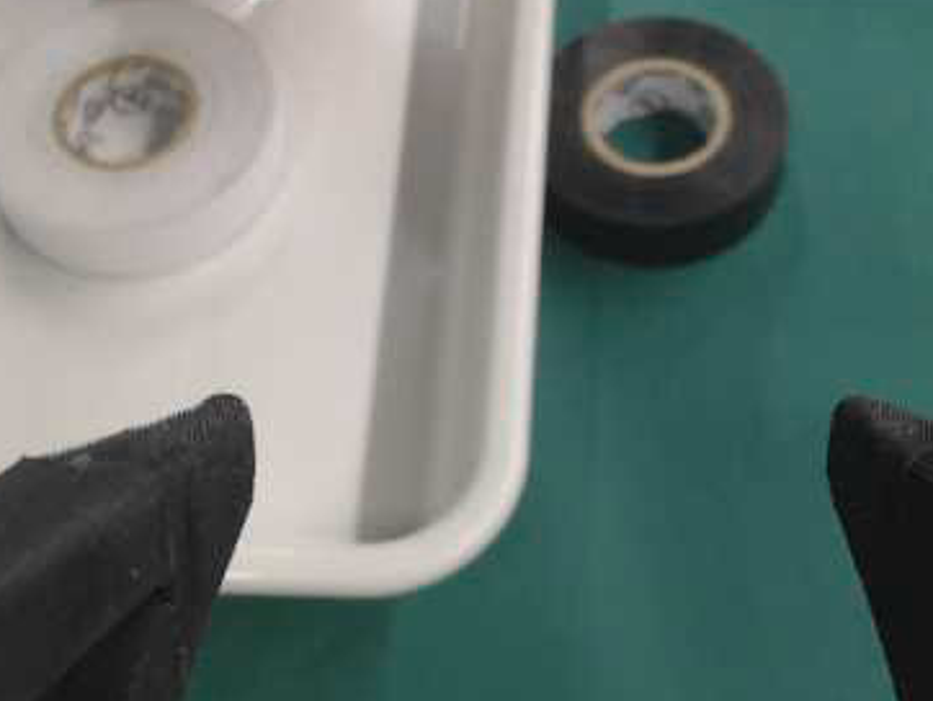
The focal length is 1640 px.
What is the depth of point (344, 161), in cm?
43.4
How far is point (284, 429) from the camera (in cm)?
39.5
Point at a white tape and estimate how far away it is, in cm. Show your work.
Position in the image: (130, 135)
Endpoints: (1, 208), (268, 75)
Apparent size = √((268 − 1)² + (208 − 75)²) = 298 px
Real size ≈ 7.5 cm
Depth = focal length × real size / apparent size = 1640 × 7.5 / 298 = 41.3 cm
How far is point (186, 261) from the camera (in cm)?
41.5
